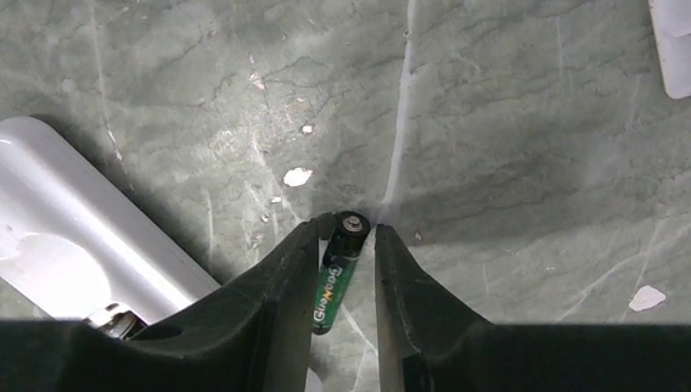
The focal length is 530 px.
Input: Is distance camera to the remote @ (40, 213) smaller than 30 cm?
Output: yes
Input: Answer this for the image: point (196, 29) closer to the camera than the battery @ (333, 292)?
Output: yes
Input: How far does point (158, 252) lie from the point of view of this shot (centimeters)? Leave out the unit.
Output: 15
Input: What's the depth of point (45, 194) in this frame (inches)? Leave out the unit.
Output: 6
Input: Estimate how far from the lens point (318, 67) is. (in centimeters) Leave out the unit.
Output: 13
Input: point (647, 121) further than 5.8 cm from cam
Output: yes
